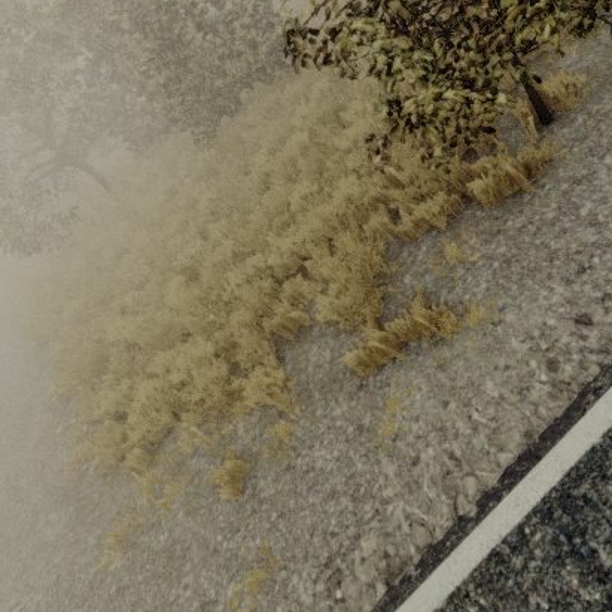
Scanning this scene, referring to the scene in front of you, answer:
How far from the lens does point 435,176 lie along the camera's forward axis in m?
5.02

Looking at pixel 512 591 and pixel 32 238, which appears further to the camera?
pixel 32 238

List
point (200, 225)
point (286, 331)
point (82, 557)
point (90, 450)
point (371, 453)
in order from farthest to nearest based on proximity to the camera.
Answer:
point (200, 225), point (90, 450), point (82, 557), point (286, 331), point (371, 453)

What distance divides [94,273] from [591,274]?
1222 centimetres

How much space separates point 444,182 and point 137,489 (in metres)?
4.97

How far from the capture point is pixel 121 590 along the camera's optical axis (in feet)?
18.1

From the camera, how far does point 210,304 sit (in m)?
7.57

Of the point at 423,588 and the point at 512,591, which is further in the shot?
the point at 423,588

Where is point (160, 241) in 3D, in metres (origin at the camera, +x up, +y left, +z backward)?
(1.45, 3.06, -10.67)

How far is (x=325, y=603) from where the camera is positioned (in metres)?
3.75

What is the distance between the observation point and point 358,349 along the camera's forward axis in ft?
16.2

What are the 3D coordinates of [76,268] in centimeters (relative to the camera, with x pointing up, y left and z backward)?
(112, 600, -1365)

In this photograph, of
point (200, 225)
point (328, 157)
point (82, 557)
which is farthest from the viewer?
point (200, 225)

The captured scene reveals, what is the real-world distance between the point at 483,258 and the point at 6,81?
1486cm

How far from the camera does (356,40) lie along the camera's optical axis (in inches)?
117

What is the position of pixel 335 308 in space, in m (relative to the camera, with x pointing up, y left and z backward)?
(0.00, -0.34, -5.08)

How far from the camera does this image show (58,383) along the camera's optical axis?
33.4ft

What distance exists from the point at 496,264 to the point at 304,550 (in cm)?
290

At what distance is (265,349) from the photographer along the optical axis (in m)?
5.76

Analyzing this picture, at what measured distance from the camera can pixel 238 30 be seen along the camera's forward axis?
10334mm

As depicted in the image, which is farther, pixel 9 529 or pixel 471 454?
pixel 9 529

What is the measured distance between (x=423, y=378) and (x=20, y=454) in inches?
356

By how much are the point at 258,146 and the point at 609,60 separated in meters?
7.54
